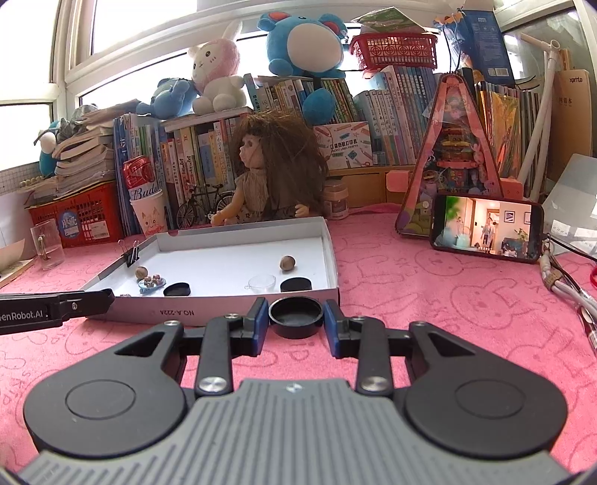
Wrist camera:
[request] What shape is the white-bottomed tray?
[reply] Rectangular
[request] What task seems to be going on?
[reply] The gripper seems to be picking up or placing a round black cap beside a shallow box.
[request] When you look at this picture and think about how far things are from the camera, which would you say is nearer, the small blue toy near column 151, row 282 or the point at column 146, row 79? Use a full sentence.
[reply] Weighing the small blue toy near column 151, row 282 against the point at column 146, row 79 for camera distance, the nearer is the small blue toy near column 151, row 282.
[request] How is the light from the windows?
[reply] Very bright, overexposed
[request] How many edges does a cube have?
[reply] Twelve
